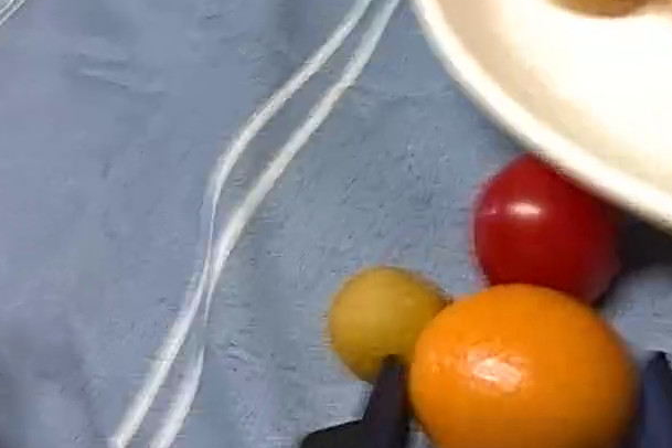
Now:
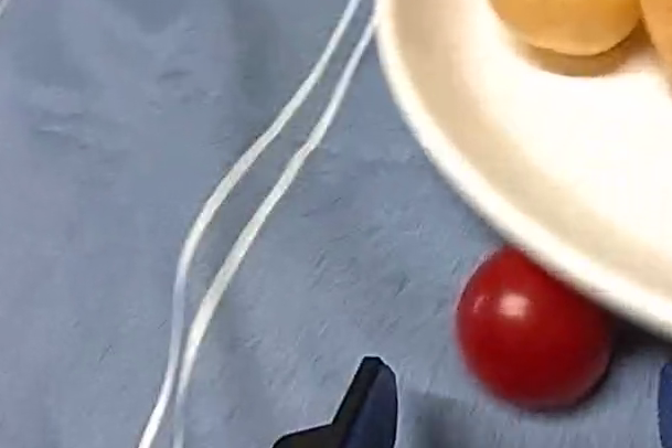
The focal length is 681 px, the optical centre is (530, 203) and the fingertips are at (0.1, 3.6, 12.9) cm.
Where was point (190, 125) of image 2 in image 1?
[228, 66]
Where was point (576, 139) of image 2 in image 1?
[596, 70]
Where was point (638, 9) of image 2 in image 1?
out of view
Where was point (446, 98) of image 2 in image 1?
[473, 29]
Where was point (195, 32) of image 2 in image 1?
out of view
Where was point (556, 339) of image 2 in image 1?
[569, 239]
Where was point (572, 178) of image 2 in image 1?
[589, 101]
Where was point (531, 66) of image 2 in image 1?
[555, 7]
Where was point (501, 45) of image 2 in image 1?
out of view
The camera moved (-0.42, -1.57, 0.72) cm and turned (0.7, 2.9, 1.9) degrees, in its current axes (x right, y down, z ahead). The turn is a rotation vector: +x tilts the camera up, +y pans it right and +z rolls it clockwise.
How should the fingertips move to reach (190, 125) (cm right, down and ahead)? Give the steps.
Match in image 1: (228, 66)
Lens distortion: too large to triangulate
Depth ≈ 19.8 cm
Right of the camera ≈ -10.9 cm
Down from the camera ≈ -2.5 cm
Offset = (right, down, depth) - fingertips = (-10.9, -2.5, 19.8) - (0.1, 3.6, 12.9) = (-11.0, -6.1, 6.9) cm
Between the fingers? no
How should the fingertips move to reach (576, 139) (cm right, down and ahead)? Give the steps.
Match in image 1: (596, 70)
Lens distortion: small
Corrected for the turn = (596, 70) rotated by (-0.7, -2.9, -1.9) degrees = (557, 78)
Parallax in y = 78 - 139 = -61 px
Pixels from centre = 78 - 203 = -125 px
Depth = (focal length * move down - pixels from centre * move ahead) / parallax = (681 * (-1.57) - (-125) * 0.72) / (-61) = (-1069.17 - (-90)) / (-61) = -979.17 / (-61) = 16.1 cm
Right of the camera = (x - centre x) * depth / focal length = (576 - 530) * 16.1 / 681 = 1.1 cm
Down from the camera = (y - centre y) * depth / focal length = (139 - 203) * 16.1 / 681 = -1.5 cm
Offset = (right, down, depth) - fingertips = (1.1, -1.5, 16.1) - (0.1, 3.6, 12.9) = (1.0, -5.1, 3.2) cm
Between the fingers? no
